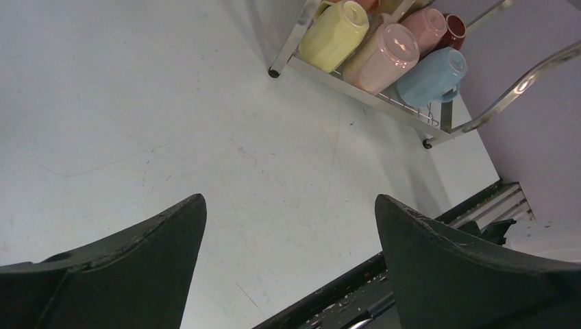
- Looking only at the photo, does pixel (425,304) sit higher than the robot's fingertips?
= no
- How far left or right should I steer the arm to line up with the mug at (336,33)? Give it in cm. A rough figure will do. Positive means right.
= +7
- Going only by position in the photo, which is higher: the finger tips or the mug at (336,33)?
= the mug at (336,33)
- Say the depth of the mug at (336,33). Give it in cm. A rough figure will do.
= 46
